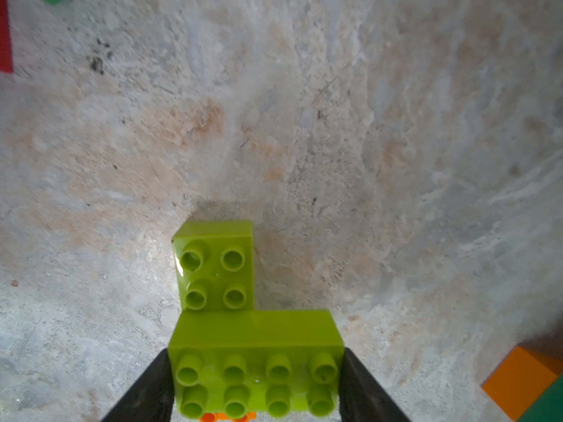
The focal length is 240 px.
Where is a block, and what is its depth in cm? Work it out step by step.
Position in the image: (251, 361)
Endpoints: (172, 365), (341, 364)
Size in the image = √((341 - 172)² + (365 - 364)²) = 169 px
Actual size ≈ 6.0 cm
Distance from the camera = focal length × actual size / size in the image = 240 × 6.0 / 169 = 8.5 cm
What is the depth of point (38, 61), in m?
0.094
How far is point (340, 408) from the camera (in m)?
0.087
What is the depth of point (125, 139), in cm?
10.1
